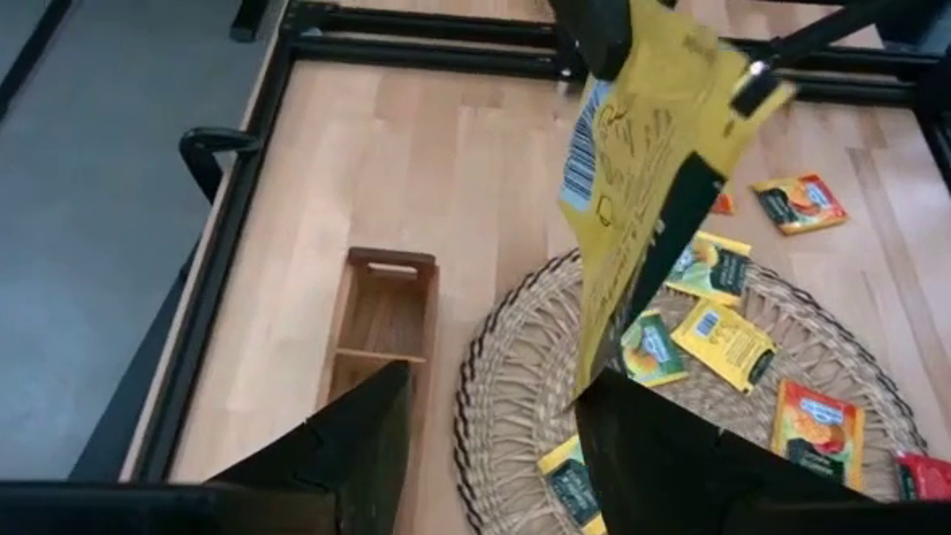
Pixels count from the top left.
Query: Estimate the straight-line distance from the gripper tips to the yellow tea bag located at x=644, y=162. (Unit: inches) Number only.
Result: 2.1
